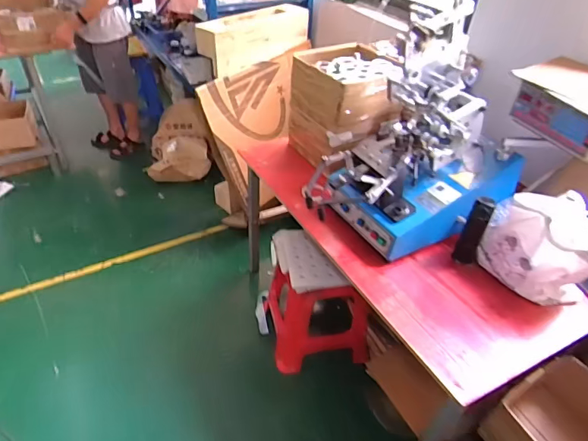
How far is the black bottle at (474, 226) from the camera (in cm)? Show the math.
Endpoints: (485, 197), (461, 263)
Physical size ~ 20.0 cm
Size in pixels = sqrt((485 - 461)**2 + (263 - 197)**2) = 70 px
Focal length ~ 430 px
Depth = focal length * physical size / size in pixels = 430 * 20.0 / 70 = 122.9 cm
